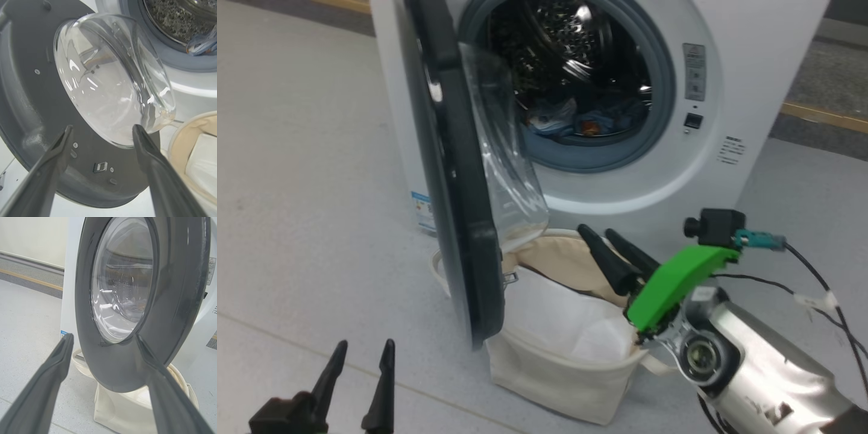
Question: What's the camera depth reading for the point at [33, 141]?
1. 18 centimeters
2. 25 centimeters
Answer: 1

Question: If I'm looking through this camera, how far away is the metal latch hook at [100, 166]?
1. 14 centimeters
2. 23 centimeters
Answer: 2

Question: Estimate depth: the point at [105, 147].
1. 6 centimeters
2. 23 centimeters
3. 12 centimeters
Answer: 2

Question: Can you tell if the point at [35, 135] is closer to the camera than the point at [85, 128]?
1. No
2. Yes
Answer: 2

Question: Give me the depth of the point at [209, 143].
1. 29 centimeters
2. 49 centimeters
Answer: 2

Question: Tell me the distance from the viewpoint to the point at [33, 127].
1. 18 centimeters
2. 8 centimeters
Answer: 1

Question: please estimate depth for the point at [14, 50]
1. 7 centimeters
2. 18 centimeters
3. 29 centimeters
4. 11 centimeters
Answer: 2

